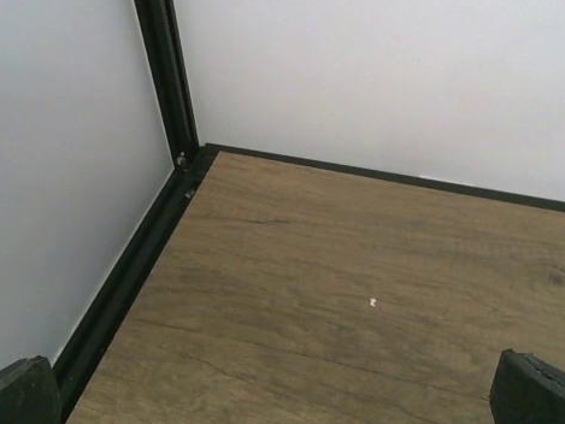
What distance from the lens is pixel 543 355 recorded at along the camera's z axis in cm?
39.7

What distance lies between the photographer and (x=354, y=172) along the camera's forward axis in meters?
0.574

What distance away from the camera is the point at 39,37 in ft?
1.181

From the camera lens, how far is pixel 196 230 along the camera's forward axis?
0.498 m

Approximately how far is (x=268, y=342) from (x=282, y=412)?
0.061 metres

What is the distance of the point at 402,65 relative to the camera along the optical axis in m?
0.474

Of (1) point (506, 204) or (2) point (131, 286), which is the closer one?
(2) point (131, 286)

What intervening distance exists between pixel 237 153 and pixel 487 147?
11.50 inches

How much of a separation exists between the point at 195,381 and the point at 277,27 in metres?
0.348

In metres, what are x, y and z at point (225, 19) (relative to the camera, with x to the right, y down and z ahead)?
(-0.059, -0.201, 0.491)

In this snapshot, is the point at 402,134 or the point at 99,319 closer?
the point at 99,319

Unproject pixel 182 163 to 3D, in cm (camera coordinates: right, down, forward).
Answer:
(-13.3, -6.5, 62.3)

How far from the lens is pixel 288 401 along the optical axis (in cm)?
37.4

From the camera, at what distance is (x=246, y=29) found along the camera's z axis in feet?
1.615

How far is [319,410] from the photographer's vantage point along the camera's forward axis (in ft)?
1.213

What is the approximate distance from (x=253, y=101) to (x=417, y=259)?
259mm

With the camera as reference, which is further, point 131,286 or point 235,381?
point 131,286

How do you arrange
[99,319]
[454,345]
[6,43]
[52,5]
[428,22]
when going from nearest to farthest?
[6,43]
[52,5]
[454,345]
[428,22]
[99,319]

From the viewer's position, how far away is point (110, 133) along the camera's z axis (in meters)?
0.476

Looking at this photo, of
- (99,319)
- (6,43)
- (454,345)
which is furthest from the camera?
(99,319)

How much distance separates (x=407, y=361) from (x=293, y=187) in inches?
9.03

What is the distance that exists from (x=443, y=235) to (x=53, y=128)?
384mm

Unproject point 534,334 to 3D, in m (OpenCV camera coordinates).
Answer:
(0.218, 0.106, 0.410)
